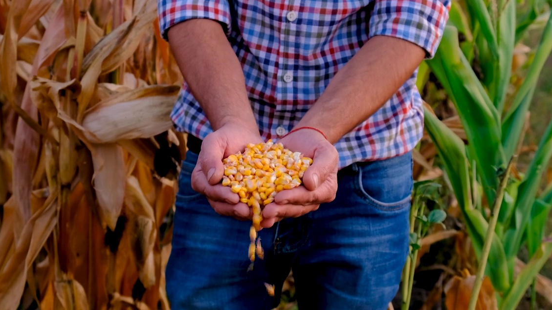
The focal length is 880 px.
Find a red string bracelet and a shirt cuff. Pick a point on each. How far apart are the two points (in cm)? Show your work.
Red string bracelet: pixel (306, 128), depth ≈ 126.0 cm
Shirt cuff: pixel (409, 17), depth ≈ 132.2 cm
Gap in the image plane ≈ 22.8 cm
Depth gap = 132.2 − 126.0 = 6.2 cm
Total distance = √(gap in the image plane² + depth gap²) = √(22.8² + 6.2²) = 23.6 cm
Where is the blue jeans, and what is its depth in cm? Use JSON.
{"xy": [303, 245], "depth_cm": 138.2}
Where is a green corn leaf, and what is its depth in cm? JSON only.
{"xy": [463, 195], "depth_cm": 165.9}
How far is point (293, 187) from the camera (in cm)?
119.3
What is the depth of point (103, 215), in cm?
160.1
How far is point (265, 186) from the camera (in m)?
1.206
